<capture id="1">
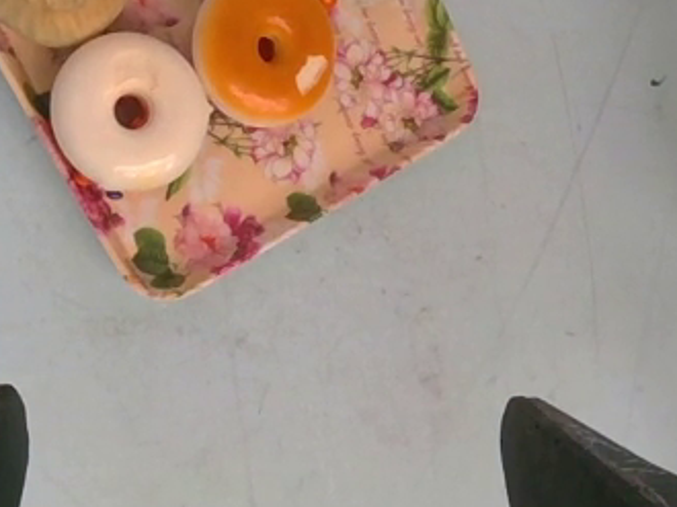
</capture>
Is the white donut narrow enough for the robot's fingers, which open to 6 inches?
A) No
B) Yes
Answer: B
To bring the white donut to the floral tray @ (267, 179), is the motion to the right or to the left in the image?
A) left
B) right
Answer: B
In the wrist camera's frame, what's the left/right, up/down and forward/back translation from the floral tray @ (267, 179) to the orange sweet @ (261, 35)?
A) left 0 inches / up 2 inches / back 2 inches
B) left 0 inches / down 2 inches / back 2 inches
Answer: A
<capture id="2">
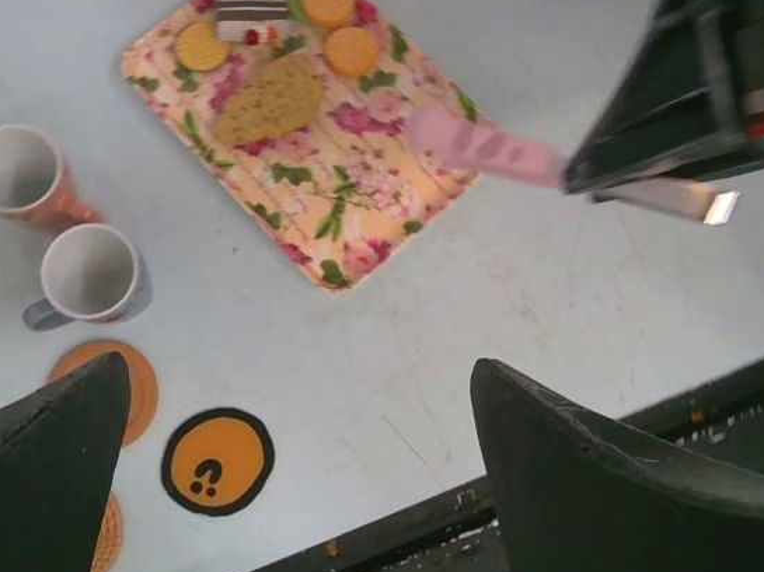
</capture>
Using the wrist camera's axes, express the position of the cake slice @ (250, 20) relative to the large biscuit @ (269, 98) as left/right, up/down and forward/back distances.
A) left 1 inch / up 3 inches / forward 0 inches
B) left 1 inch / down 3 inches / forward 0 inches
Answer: A
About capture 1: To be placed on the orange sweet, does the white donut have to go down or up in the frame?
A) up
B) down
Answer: A
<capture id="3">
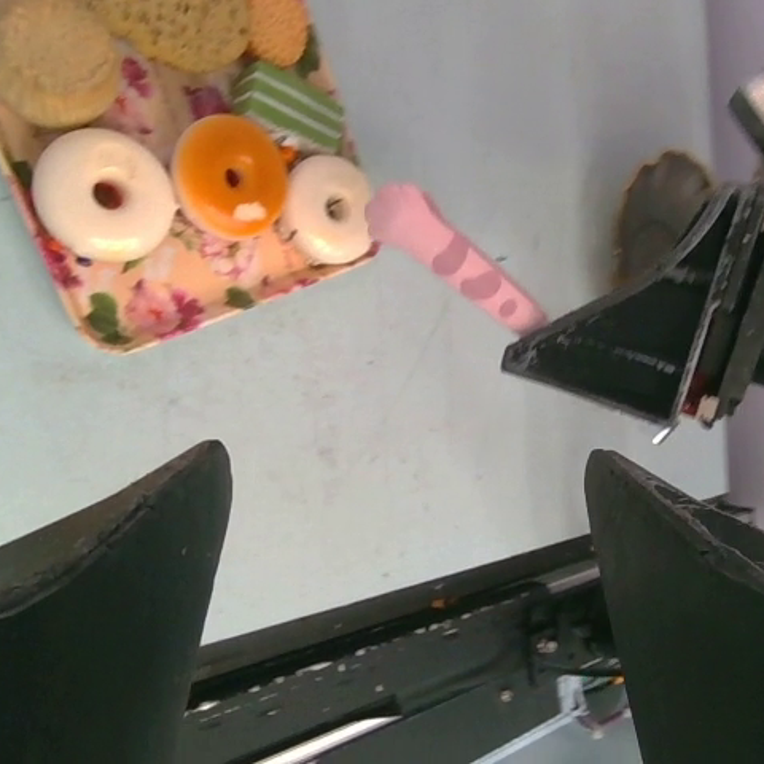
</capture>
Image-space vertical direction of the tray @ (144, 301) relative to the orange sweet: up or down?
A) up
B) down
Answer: B
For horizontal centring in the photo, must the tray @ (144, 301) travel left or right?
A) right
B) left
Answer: A
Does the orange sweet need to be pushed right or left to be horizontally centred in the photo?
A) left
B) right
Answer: B
